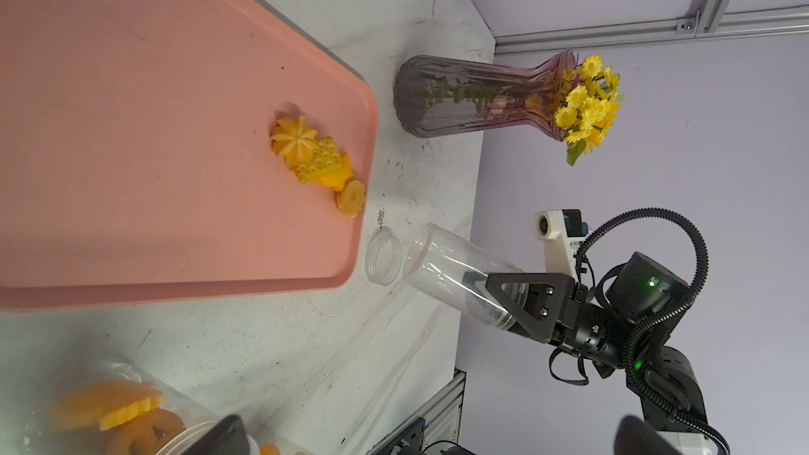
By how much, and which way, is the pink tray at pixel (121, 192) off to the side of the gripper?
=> left: 202 millimetres
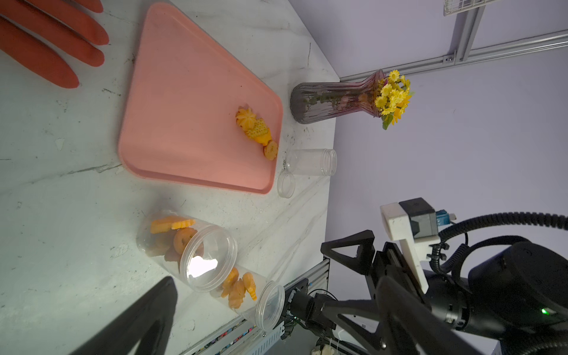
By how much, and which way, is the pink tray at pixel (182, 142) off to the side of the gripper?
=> left: 146 millimetres
